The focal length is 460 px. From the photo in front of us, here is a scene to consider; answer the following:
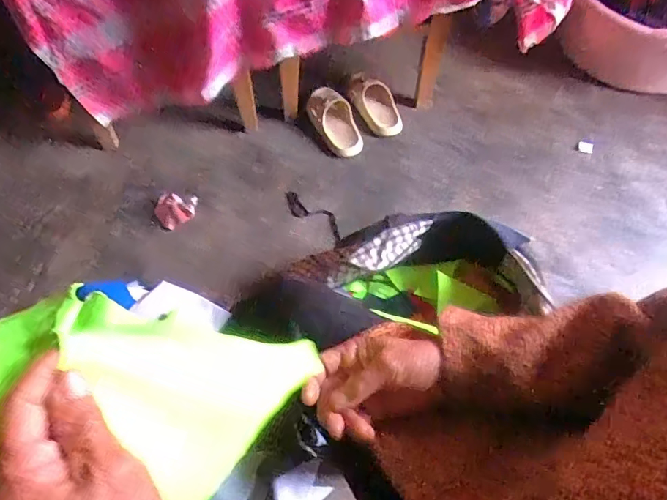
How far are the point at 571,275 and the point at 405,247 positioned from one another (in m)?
0.403

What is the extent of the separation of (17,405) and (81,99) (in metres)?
0.920

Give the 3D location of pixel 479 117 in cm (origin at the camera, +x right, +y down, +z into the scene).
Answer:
(36.8, -33.5, 116.1)

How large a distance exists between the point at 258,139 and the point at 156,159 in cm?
24.4

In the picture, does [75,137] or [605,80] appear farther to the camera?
[605,80]

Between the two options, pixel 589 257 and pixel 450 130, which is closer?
pixel 589 257

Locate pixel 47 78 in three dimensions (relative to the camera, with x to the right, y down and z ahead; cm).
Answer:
(-62.5, -37.5, 98.8)

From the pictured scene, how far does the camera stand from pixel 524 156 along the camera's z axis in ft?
3.590

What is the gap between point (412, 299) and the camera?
2.588 ft

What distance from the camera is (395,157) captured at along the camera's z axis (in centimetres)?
109.5

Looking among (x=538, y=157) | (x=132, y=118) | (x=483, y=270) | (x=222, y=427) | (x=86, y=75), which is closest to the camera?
(x=222, y=427)

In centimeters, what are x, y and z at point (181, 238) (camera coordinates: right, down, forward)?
(-33.4, -2.6, 99.7)

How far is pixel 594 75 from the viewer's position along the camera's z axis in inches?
46.63

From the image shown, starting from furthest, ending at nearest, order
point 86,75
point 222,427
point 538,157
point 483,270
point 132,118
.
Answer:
point 538,157 > point 132,118 > point 86,75 > point 483,270 > point 222,427

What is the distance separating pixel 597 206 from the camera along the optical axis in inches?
40.56

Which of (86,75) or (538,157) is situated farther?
(538,157)

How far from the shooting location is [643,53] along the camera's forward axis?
1146 millimetres

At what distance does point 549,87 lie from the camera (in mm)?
1225

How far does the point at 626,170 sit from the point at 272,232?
83.7cm

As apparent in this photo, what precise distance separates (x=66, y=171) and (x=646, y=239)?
53.27 inches

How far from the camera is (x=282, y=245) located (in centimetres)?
99.6

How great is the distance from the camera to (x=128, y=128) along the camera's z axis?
1.017 meters

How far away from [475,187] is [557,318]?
70.0 cm
